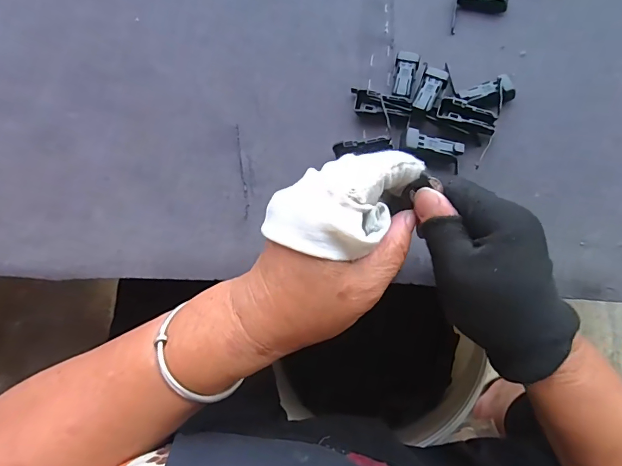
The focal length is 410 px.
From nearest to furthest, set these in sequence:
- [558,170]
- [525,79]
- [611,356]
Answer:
[558,170], [525,79], [611,356]

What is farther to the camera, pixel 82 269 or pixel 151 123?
pixel 151 123

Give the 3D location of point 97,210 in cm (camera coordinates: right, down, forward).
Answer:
(-16.6, -1.9, 34.3)

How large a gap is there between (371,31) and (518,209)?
0.250m

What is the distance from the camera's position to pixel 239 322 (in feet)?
0.729

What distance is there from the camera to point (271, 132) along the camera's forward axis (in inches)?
13.82

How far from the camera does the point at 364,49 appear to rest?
37.0 cm

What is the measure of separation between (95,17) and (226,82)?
0.169 meters

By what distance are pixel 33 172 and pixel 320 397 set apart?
444 millimetres

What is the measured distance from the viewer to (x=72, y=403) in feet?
0.777

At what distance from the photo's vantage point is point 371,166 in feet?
0.713

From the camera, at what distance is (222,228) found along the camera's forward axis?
0.328m

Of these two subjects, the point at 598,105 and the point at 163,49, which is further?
the point at 163,49

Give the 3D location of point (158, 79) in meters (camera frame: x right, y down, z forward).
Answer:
(-0.138, -0.142, 0.387)

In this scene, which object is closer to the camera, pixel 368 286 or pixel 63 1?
pixel 368 286

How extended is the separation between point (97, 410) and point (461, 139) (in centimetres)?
29.9

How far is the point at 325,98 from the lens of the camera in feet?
1.168

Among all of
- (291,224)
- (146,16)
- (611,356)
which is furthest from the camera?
(611,356)

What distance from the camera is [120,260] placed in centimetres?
32.9

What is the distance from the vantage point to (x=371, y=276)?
217mm

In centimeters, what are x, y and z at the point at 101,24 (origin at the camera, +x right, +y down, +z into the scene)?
(-20.5, -20.8, 42.2)

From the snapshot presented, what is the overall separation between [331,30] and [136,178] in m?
0.223
